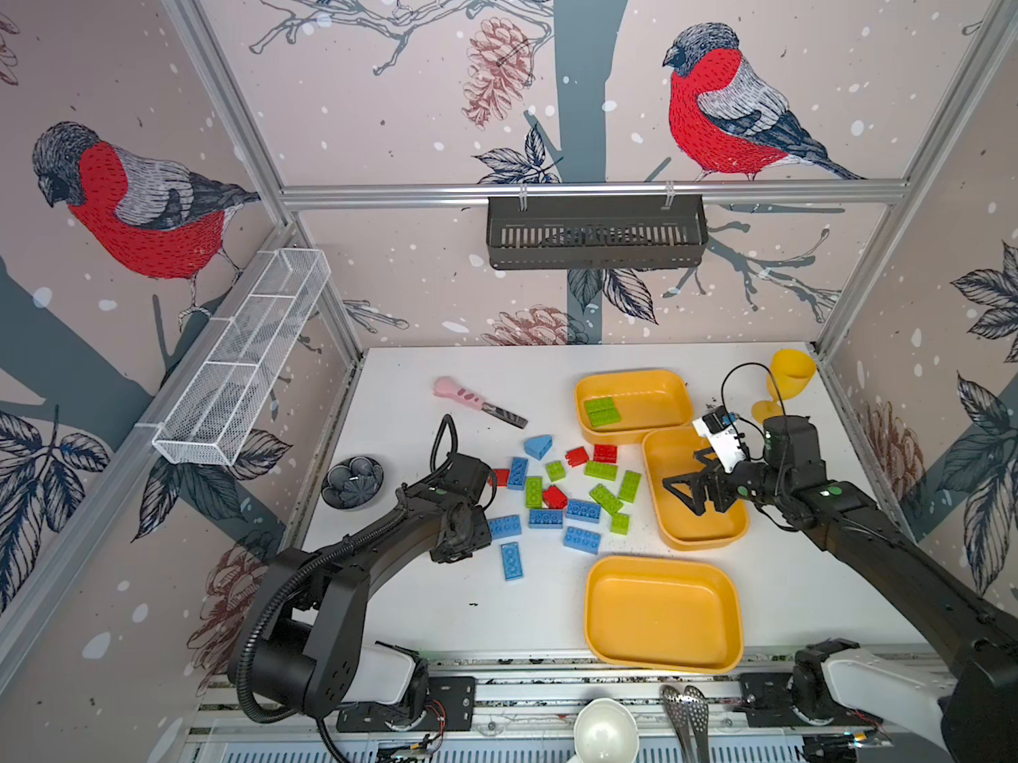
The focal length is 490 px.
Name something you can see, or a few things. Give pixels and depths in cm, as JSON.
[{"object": "blue brick bottom vertical", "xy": [511, 555], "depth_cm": 89.9}, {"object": "green brick", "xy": [631, 481], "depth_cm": 100.2}, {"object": "white measuring cup", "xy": [607, 737], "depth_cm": 70.9}, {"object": "green brick", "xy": [609, 473], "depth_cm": 100.7}, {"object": "red brick", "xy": [578, 457], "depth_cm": 104.9}, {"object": "blue brick", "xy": [577, 538], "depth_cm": 91.0}]
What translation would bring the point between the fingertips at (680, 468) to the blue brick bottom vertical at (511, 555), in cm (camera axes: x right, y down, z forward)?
-29.0, 17.0, 7.6
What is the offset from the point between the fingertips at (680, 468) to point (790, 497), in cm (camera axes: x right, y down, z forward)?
9.5, 0.6, -19.3
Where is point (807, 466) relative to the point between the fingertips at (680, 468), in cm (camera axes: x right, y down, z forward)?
12.3, -3.1, -18.2
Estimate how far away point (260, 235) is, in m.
0.957
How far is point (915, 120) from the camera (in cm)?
88.1
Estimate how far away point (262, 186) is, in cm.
92.8
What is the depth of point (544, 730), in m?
0.728
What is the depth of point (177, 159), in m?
0.741
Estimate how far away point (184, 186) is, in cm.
76.1
